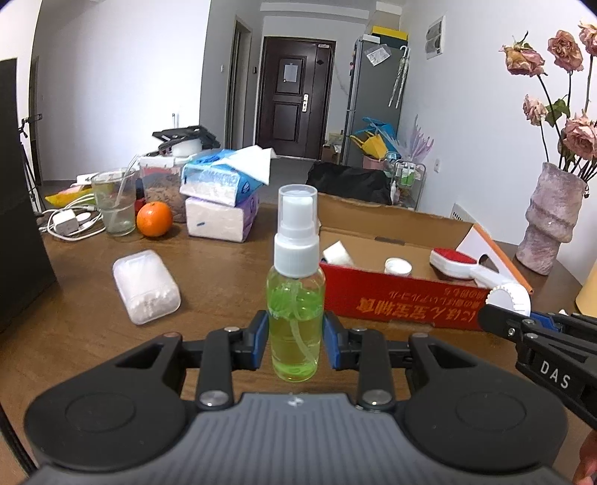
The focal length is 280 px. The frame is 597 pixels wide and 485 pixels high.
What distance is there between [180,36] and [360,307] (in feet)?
9.584

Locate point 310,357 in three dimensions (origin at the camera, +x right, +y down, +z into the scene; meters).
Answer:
(0.008, 0.063, 0.153)

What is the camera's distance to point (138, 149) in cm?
251.5

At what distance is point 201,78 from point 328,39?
2.653 m

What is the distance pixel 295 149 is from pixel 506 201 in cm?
403.6

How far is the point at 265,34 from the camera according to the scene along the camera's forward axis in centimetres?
358.2

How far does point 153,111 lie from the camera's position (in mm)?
2320

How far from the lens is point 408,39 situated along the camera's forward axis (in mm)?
2226

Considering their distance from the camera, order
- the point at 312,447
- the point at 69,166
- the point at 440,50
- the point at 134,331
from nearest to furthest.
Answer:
the point at 312,447, the point at 134,331, the point at 440,50, the point at 69,166

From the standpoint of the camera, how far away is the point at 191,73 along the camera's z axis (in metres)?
2.141

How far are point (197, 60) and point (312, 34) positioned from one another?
253.8cm

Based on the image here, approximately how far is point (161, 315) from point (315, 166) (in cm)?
134.0

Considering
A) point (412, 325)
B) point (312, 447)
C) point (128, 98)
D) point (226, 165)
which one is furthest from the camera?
point (128, 98)

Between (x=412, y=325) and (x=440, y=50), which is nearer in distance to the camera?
(x=412, y=325)

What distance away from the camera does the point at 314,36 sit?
3.562m

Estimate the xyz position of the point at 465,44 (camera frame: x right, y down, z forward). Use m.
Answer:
(1.047, -1.272, 1.140)

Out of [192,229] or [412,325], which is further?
[192,229]

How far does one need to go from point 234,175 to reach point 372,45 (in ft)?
9.415

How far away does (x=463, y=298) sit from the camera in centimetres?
28.0

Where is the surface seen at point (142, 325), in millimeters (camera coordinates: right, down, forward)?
(-172, 86, 269)

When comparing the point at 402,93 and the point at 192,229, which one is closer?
the point at 192,229

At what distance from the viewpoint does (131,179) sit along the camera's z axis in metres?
0.410

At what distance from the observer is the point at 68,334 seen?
0.748 feet
